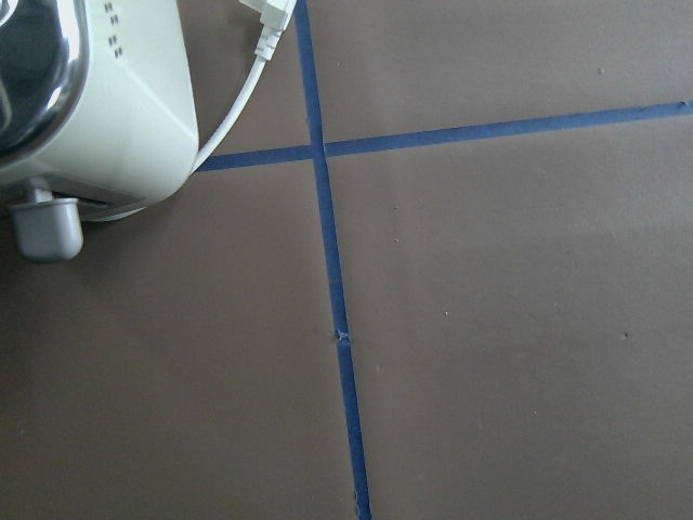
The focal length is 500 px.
Input: Which is the closer of the two, point (146, 169) or point (617, 415)?
Output: point (146, 169)
Input: How far off is point (272, 417) from point (310, 261), in cm?
Output: 12
Input: distance camera point (310, 261)
Measure in cm.
Output: 36
Input: Find the real distance, not the image one, between point (617, 415) and point (329, 431). Measure in cm.
Output: 21
Input: How much distance lies between point (557, 460) and point (102, 106), point to point, in cm?
Output: 37
Input: What's the distance from my viewpoint to point (272, 417), in cm?
Output: 37
